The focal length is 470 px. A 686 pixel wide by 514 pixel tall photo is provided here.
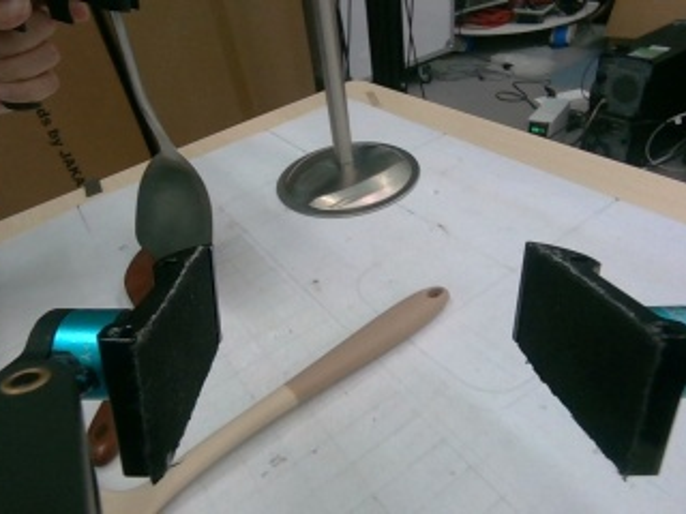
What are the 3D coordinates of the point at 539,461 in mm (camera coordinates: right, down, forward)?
(98, 103, 239)

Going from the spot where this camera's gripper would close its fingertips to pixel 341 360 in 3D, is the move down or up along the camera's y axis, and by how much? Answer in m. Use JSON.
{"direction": "down", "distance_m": 0.057}

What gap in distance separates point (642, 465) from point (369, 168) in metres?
0.421

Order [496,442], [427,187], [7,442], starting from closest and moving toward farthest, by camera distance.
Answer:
[7,442] → [496,442] → [427,187]

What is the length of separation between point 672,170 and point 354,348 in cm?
163.3

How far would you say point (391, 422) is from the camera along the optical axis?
26.5 cm

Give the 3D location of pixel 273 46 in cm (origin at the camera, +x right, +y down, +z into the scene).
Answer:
(-27.9, -84.0, 183.3)

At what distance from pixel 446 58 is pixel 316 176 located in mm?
2509

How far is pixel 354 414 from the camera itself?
0.272 metres

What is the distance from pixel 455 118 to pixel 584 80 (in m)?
1.968

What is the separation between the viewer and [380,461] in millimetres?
249

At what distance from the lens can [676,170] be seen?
59.49 inches

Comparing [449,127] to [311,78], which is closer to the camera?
[449,127]

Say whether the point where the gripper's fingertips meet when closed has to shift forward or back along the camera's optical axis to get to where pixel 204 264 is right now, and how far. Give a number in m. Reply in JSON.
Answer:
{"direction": "back", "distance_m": 0.023}

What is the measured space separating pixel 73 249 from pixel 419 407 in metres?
0.373

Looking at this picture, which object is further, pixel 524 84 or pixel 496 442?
pixel 524 84

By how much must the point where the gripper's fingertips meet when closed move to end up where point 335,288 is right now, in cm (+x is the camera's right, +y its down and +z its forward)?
(-0.9, 1.8, 24.6)

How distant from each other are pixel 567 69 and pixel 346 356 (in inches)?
99.04

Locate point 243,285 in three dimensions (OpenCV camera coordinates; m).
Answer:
(-0.081, 0.023, 0.374)

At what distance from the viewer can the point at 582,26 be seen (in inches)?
107.01

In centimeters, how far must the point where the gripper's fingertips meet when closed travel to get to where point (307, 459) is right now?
17.7

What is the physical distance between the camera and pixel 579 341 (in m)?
0.084

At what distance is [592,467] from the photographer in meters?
0.233

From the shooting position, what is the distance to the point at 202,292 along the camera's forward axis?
0.088 meters

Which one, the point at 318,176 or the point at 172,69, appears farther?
the point at 172,69

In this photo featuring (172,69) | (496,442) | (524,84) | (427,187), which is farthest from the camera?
(524,84)

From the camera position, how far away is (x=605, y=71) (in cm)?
145.6
